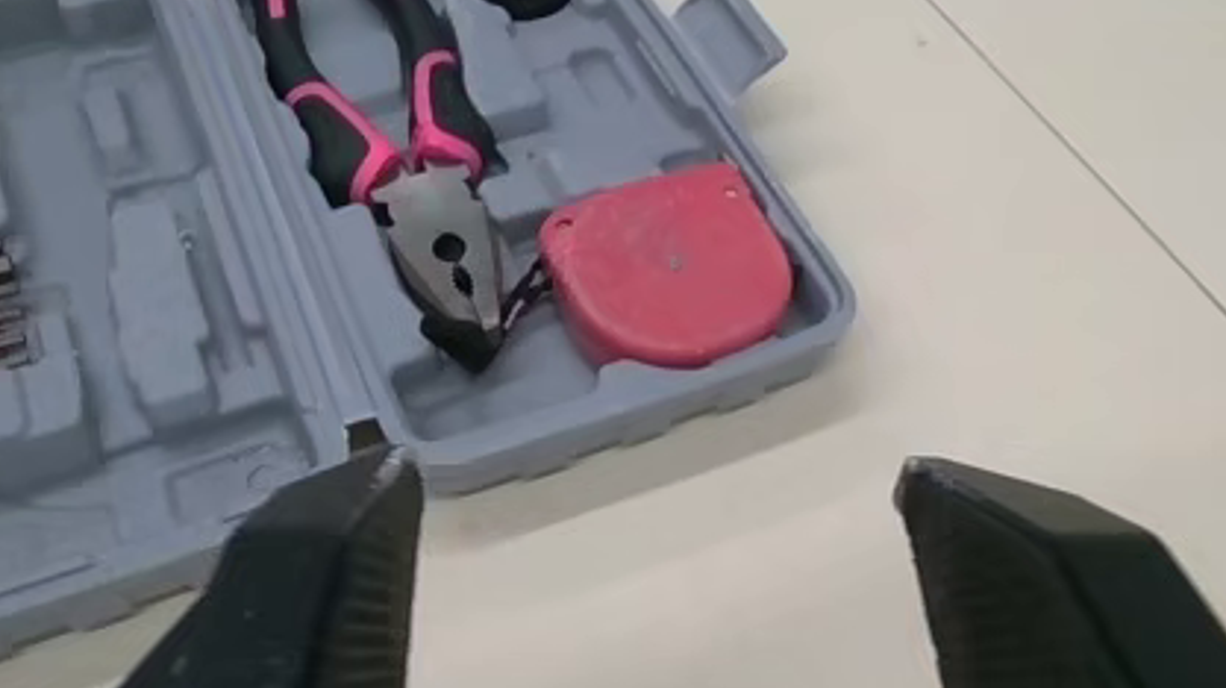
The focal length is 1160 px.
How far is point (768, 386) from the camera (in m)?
0.281
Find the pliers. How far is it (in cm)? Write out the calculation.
Location: (421, 186)
Edges: (320, 190), (480, 116)
Span in pixels = √((480 - 320)² + (190 - 116)²) = 176 px
True span ≈ 4.7 cm
Depth = focal length × true span / span in pixels = 1160 × 4.7 / 176 = 31.0 cm
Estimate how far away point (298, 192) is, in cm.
29.3
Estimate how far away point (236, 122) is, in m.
0.306
